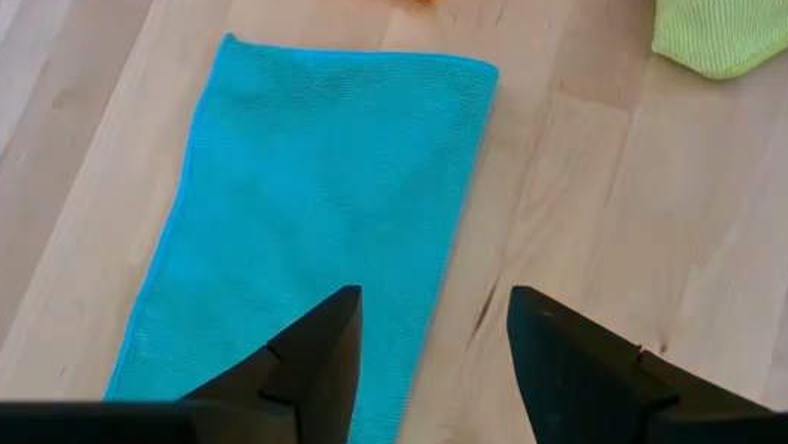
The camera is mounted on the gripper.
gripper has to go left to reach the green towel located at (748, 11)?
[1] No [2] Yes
1
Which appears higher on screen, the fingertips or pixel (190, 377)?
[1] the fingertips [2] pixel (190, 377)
1
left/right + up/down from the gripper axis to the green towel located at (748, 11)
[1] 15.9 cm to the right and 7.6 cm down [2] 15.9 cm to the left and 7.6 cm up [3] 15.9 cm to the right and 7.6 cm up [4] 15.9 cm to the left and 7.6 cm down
3
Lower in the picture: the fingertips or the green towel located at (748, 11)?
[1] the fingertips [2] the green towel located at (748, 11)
1
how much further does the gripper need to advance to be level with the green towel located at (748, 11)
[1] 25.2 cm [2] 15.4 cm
2
